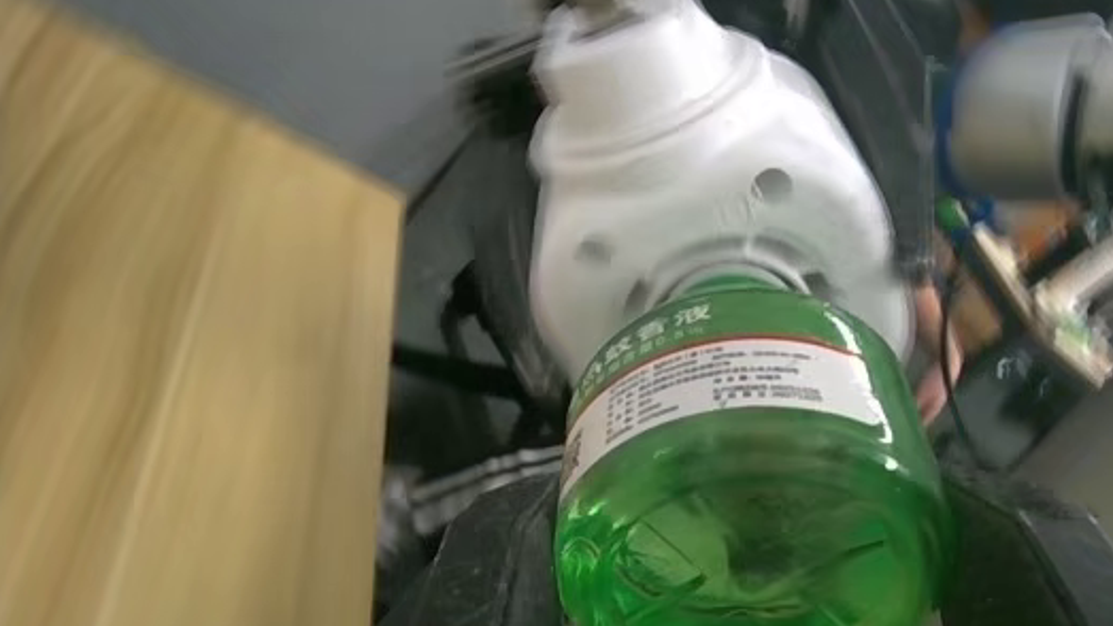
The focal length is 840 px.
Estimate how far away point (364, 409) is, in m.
0.46
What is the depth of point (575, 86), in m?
0.12
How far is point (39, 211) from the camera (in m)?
0.39
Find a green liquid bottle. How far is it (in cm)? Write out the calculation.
Position in the image: (752, 531)
Edges: (562, 470), (946, 506)
Span in the image = √((946 - 562)² + (506 - 470)²) = 386 px
Real span ≈ 4.0 cm
Depth = focal length · real span / span in the image = 840 · 4.0 / 386 = 8.7 cm
